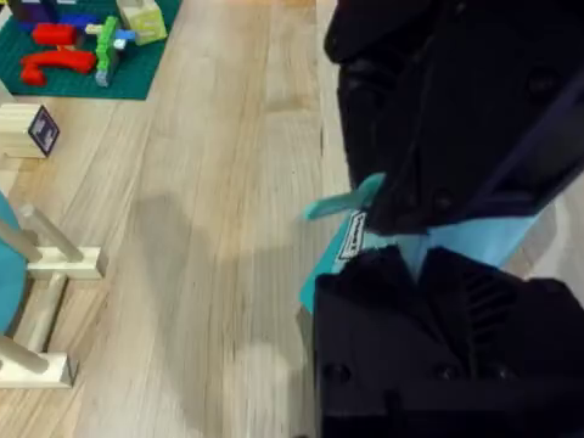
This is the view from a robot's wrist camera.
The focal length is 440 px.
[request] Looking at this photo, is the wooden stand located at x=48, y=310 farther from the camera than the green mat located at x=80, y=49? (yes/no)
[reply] No
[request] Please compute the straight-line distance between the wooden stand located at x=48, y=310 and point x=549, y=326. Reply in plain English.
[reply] Around 26.4 centimetres.
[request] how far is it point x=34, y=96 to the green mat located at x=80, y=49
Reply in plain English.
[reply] Best guess: 5.8 centimetres.
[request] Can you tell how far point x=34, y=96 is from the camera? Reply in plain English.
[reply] Close to 38.3 centimetres.
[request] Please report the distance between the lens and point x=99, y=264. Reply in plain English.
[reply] That's 28.2 centimetres.
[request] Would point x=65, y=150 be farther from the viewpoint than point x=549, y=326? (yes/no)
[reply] Yes
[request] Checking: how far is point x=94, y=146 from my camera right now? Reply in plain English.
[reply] It's roughly 35.0 centimetres from the lens.
